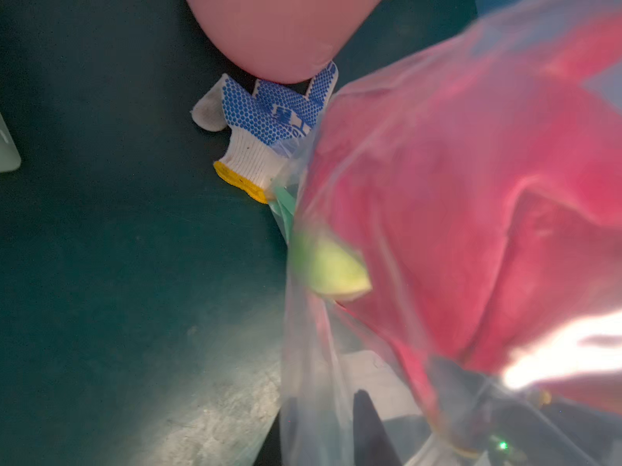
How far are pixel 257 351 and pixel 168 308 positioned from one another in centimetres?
9.3

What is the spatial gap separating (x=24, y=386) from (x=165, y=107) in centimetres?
23.1

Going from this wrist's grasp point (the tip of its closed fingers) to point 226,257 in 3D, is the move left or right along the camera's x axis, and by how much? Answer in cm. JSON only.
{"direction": "left", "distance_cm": 8.7}

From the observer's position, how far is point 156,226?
0.786 ft

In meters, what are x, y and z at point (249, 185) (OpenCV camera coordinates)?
(-0.061, -0.043, 0.269)

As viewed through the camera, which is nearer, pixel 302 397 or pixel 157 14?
pixel 302 397

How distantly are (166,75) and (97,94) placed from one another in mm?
57

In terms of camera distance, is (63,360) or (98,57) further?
(98,57)

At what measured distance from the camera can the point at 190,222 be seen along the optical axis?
25.2 cm

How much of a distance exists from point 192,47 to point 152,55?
37mm

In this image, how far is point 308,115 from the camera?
0.947ft

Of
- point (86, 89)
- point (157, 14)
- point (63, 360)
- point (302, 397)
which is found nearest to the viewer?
point (302, 397)

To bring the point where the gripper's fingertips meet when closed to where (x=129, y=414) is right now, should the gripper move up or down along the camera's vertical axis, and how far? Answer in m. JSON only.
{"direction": "down", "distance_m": 0.086}

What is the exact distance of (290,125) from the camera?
0.274m

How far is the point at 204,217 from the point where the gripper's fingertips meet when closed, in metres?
0.208

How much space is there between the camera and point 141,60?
0.813 feet

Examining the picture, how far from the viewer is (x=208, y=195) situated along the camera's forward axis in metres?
0.260

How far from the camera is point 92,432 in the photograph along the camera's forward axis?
207 millimetres

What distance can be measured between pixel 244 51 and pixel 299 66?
0.172ft

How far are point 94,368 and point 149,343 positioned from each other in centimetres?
3.9

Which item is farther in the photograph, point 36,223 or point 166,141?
point 166,141

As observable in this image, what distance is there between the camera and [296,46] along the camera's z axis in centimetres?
23.4

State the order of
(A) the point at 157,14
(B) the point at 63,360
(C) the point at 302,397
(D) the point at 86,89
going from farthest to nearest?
(A) the point at 157,14 > (D) the point at 86,89 > (B) the point at 63,360 > (C) the point at 302,397

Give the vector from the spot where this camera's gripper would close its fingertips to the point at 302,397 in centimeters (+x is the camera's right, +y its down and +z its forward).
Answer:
(-1.0, 5.4, 8.8)

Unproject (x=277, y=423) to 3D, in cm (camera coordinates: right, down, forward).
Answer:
(-1.0, 5.4, 7.6)

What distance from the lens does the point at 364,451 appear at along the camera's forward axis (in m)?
0.064

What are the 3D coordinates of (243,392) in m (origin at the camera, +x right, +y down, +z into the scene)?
(-0.066, 0.150, 0.256)
